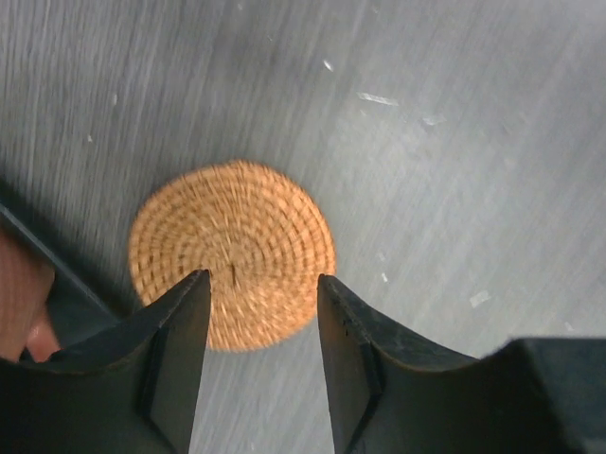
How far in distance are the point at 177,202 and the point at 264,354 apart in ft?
0.319

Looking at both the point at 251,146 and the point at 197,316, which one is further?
the point at 251,146

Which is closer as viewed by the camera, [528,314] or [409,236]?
[409,236]

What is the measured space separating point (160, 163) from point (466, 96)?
0.134 metres

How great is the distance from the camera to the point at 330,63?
168 millimetres

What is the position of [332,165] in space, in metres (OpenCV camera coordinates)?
(0.013, -0.028, 0.184)

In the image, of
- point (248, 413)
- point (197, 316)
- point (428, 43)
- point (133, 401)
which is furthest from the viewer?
point (248, 413)

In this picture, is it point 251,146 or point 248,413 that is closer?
point 251,146

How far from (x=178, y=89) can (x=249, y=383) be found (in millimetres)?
160

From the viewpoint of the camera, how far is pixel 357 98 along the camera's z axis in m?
0.174

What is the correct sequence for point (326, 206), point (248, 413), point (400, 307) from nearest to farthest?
point (326, 206) → point (400, 307) → point (248, 413)

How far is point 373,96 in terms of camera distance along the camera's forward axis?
0.572ft

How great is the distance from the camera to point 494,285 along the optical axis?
212 millimetres

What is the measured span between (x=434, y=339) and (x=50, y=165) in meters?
0.210

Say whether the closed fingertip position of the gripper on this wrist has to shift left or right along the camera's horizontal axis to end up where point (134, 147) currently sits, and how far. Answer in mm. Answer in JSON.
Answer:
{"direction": "left", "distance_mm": 59}

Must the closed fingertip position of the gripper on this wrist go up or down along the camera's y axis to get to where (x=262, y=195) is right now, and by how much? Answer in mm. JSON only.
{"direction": "up", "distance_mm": 33}

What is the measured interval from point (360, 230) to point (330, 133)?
0.048m

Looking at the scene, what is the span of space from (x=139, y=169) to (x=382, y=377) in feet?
0.502

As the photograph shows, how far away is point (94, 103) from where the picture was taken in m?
0.168

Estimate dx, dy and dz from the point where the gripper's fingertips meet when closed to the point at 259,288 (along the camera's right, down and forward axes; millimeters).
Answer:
(-6, 12, 53)

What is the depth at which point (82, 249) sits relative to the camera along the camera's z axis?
0.193 metres

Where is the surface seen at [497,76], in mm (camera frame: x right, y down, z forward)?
(79, -62, 174)

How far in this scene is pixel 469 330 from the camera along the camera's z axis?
8.76 inches

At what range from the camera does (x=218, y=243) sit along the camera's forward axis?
191 millimetres

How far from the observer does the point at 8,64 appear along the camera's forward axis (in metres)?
0.160

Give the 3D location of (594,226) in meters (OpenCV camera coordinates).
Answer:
(0.136, 0.000, 0.203)

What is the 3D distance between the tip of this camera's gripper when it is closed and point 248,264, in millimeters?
49
